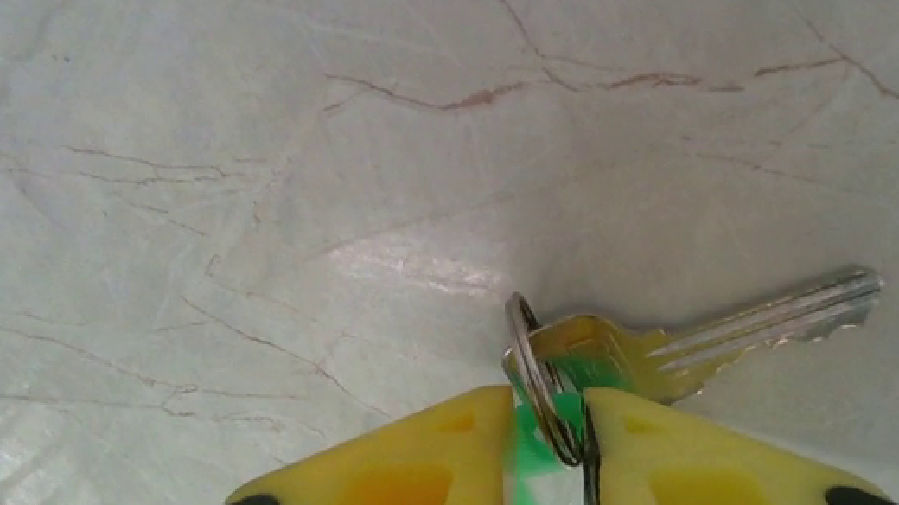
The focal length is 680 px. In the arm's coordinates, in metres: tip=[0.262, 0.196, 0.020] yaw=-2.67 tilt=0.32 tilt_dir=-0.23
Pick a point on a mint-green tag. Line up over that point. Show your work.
Mint-green tag: pixel (541, 462)
Spot straight below the gripper: (554, 404)
Error right in the picture ≈ -0.002 m
Error up in the picture ≈ -0.013 m
Picture right, in the arm's axes = (cos(yaw), sin(yaw)) = (cos(-2.67), sin(-2.67)) = (-0.891, -0.454)
Picture up, in the arm's axes = (-sin(yaw), cos(yaw)) = (0.454, -0.891)
Move = error right × picture right + error up × picture up = -0.002 × (-0.891, -0.454) + (-0.013) × (0.454, -0.891) = (-0.004, 0.012) m
Target = tip + move = (0.262, 0.196) + (-0.004, 0.012) = (0.258, 0.208) m
Distance to move = √((-0.004)² + 0.012²) = 0.013 m
Lined up to begin with (within 0.02 m)? 0.013 < 0.02, so yes
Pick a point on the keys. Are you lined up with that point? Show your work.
Keys: pixel (739, 329)
Spot straight below the gripper: (554, 404)
Error right in the picture ≈ 0.025 m
Error up in the picture ≈ 0.011 m
Picture right, in the arm's axes = (cos(yaw), sin(yaw)) = (cos(-2.67), sin(-2.67)) = (-0.891, -0.454)
Picture up, in the arm's axes = (-sin(yaw), cos(yaw)) = (0.454, -0.891)
Move = error right × picture right + error up × picture up = 0.025 × (-0.891, -0.454) + 0.011 × (0.454, -0.891) = (-0.017, -0.021) m
Target = tip + move = (0.262, 0.196) + (-0.017, -0.021) = (0.245, 0.175) m
Distance to move = √((-0.017)² + (-0.021)²) = 0.027 m
Lined up (within 0.02 m)? 0.027 ≥ 0.02, so no
